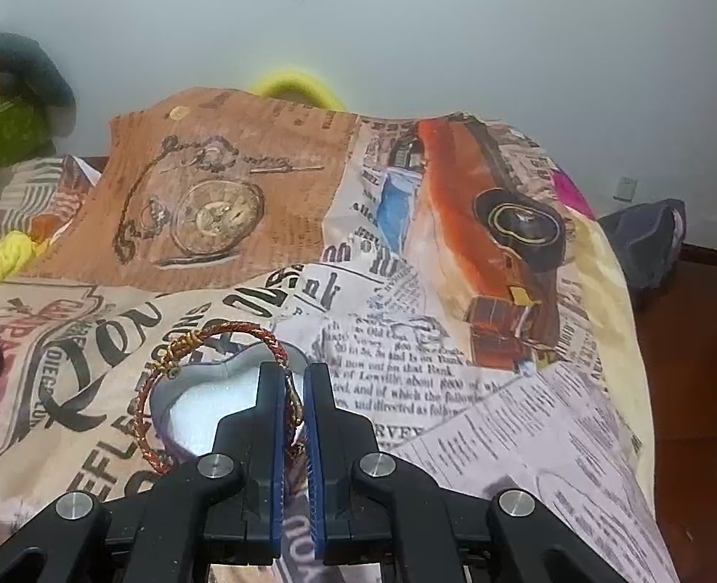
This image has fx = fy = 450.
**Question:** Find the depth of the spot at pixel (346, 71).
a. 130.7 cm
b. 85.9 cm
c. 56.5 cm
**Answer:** a

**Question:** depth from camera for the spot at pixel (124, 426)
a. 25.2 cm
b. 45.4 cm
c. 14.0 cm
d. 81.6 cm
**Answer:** a

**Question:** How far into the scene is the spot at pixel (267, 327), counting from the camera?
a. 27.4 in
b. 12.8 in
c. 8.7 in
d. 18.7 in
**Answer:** b

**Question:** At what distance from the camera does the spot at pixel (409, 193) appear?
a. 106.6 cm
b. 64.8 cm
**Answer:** b

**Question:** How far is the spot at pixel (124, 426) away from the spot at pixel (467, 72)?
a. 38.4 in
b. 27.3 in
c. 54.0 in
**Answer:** c

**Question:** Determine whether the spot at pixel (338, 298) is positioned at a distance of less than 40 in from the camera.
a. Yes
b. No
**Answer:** a

